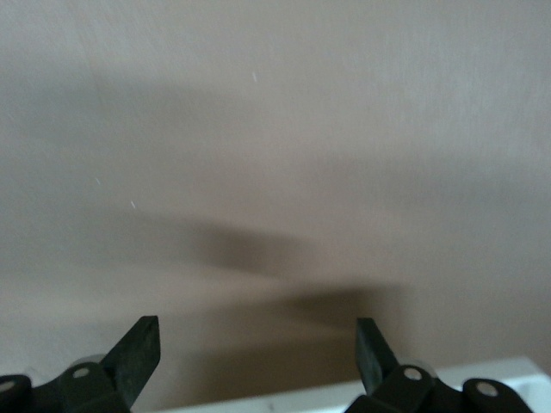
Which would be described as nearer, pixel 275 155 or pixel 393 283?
pixel 275 155

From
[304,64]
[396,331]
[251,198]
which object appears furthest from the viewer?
[396,331]

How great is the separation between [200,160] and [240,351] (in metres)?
0.145

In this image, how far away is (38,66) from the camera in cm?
18.6

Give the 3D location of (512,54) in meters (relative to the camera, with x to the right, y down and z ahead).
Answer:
(0.130, -0.087, 0.184)

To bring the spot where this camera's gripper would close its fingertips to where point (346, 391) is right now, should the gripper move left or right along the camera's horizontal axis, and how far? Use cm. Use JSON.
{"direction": "right", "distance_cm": 5.3}

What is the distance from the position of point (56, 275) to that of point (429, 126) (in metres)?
0.262

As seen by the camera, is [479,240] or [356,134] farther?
[479,240]

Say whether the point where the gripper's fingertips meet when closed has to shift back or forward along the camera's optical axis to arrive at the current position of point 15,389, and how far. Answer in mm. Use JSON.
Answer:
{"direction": "back", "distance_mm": 67}

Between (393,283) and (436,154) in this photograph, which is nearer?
(436,154)

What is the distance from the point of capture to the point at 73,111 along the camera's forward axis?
0.635ft

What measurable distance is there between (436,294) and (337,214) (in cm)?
9.5

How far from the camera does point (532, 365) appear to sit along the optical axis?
0.247 m

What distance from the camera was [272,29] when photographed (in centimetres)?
18.0

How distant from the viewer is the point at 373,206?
0.697 feet

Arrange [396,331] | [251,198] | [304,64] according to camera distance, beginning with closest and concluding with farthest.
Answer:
1. [304,64]
2. [251,198]
3. [396,331]

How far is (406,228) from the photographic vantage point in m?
0.217

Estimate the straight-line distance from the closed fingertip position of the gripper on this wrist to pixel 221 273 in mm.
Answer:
72

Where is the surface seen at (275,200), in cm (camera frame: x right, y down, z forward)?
(-0.1, -0.6, 21.1)

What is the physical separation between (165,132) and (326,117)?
0.095 meters

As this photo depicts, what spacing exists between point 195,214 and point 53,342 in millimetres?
152

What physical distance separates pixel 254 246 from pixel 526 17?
7.91 inches

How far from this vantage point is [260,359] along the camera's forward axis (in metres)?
0.252

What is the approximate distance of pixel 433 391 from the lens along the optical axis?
9.8 centimetres

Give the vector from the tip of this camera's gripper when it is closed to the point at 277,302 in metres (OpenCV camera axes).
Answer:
(0.010, 0.003, 0.071)

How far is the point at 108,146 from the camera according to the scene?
0.200m

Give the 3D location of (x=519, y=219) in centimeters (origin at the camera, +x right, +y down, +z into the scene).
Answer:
(15.7, 0.6, 21.5)
